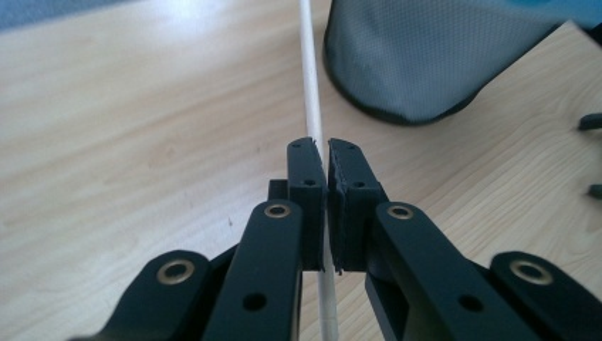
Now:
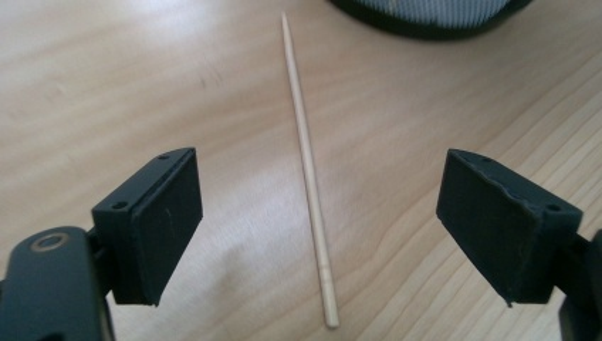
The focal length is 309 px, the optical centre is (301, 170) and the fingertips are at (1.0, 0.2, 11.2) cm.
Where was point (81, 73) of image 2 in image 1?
[185, 138]
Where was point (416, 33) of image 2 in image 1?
[391, 120]
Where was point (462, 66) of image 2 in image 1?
[417, 144]
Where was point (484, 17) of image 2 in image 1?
[433, 115]
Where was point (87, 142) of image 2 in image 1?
[193, 185]
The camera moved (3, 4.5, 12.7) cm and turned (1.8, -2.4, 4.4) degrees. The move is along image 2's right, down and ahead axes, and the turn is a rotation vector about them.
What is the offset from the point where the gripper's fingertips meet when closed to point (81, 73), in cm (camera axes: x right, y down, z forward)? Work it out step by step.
Match in image 1: (185, 138)
Lens distortion: small
Without the rotation = (185, 138) rotated by (-1.8, 2.4, -4.4) degrees = (198, 157)
Parallax in x = 198 - 81 = 117 px
Pixels from centre = 198 - 301 = -103 px
Depth = (focal length × move right - pixels from centre × move ahead) / parallax = (309 × 3 - (-103) × 12.7) / 117 = (927 - (-1308.1)) / 117 = 2235.1 / 117 = 19.1 cm
Right of the camera = (x - centre x) × depth / focal length = (81 - 301) × 19.1 / 309 = -13.6 cm
Down from the camera = (y - centre y) × depth / focal length = (73 - 170) × 19.1 / 309 = -6.0 cm
From the fingertips = (right, down, depth) - fingertips = (-13.6, -6.0, 19.1) - (1.0, 0.2, 11.2) = (-14.6, -6.2, 7.9) cm
Between the fingers? no
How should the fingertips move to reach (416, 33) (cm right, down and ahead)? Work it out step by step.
Match in image 1: (391, 120)
Lens distortion: small
Without the rotation = (391, 120) rotated by (-1.8, 2.4, -4.4) degrees = (401, 122)
Parallax in y = 122 - 33 = 89 px
Pixels from centre = 122 - 170 = -48 px
Depth = (focal length × move down - pixels from centre × move ahead) / parallax = (309 × 4.5 - (-48) × 12.7) / 89 = (1390.5 - (-609.6)) / 89 = 2000.1 / 89 = 22.5 cm
Right of the camera ≈ 8.5 cm
Down from the camera ≈ -10.1 cm
From the fingertips = (right, down, depth) - fingertips = (8.5, -10.1, 22.5) - (1.0, 0.2, 11.2) = (7.5, -10.3, 11.3) cm
Between the fingers? no
